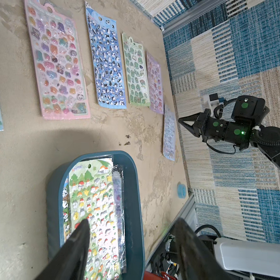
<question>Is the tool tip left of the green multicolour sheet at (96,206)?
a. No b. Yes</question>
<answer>a</answer>
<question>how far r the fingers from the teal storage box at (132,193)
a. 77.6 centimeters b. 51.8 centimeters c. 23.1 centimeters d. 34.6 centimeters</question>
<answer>c</answer>
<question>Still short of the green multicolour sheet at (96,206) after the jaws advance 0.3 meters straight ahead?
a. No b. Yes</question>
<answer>a</answer>
